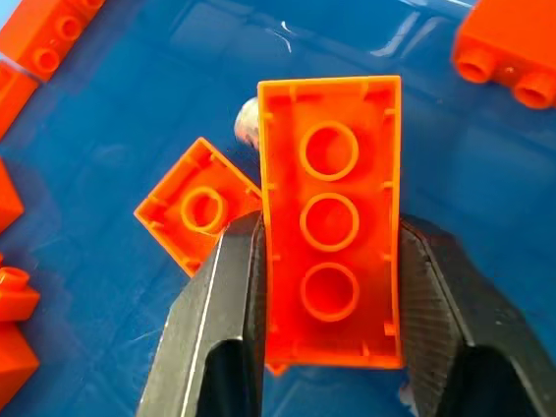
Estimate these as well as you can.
Question: What's the distance from my viewpoint to the long orange studded brick at [331, 218]?
Answer: 9.1cm

Question: Quick one: depth of the spot at [192, 124]?
Answer: 13.0cm

Question: Using depth, how far is the spot at [350, 81] from the long orange studded brick at [331, 218]?
Answer: 3.2cm

Question: Find which of the spot at [350, 81] and the spot at [186, 7] lies farther from the camera.
Answer: the spot at [186, 7]

Question: In this image, which is closer: the spot at [16, 105] or the spot at [478, 321]?
Answer: the spot at [478, 321]

Question: Depth-wise, the spot at [362, 158] or the spot at [69, 290]: which comes first?
Answer: the spot at [362, 158]

Question: Based on this photo, what's the distance between the spot at [192, 124] and the spot at [16, 105]?
Answer: 8.0cm

